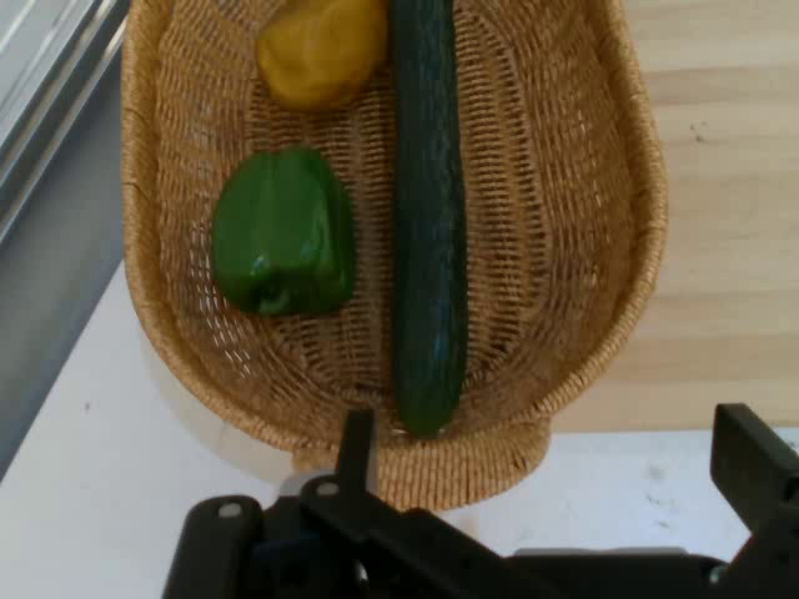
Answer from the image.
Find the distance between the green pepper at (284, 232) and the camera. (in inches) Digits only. 14.9
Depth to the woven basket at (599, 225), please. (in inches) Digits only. 16.0
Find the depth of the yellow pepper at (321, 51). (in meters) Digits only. 0.412
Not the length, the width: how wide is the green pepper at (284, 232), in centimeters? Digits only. 7.7
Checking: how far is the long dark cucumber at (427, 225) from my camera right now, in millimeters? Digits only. 385
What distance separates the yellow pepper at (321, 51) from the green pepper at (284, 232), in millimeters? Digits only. 108
